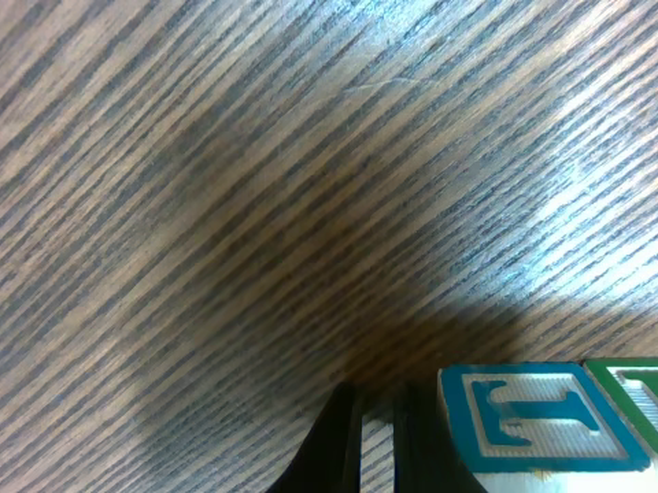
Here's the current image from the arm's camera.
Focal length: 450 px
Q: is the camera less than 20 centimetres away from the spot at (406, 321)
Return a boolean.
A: True
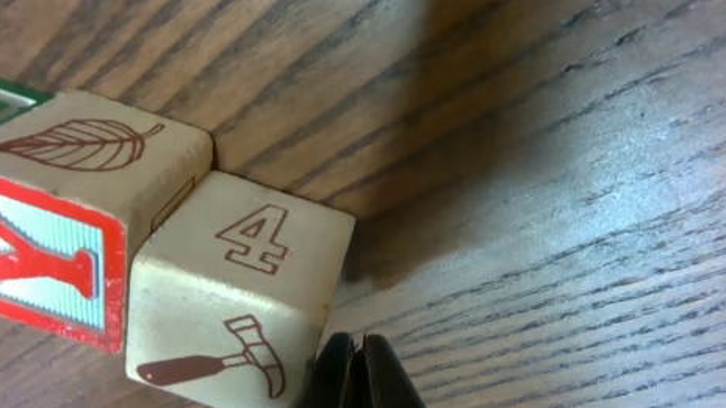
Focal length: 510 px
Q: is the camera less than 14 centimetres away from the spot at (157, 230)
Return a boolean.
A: True
